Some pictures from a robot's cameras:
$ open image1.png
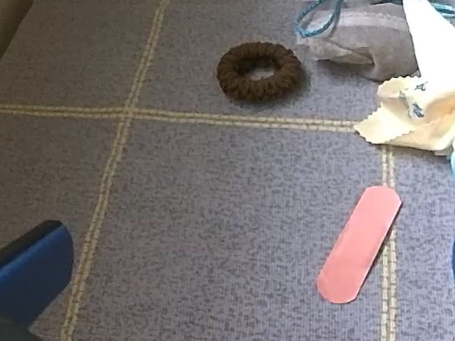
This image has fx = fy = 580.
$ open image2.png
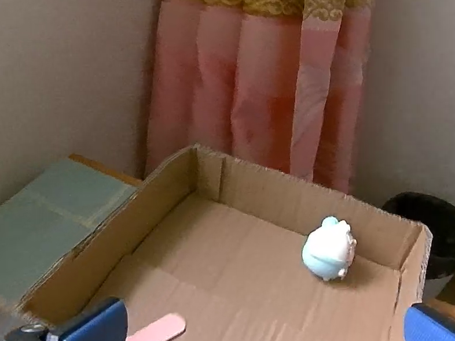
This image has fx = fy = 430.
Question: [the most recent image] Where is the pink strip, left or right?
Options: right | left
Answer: left

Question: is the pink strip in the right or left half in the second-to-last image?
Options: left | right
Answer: right

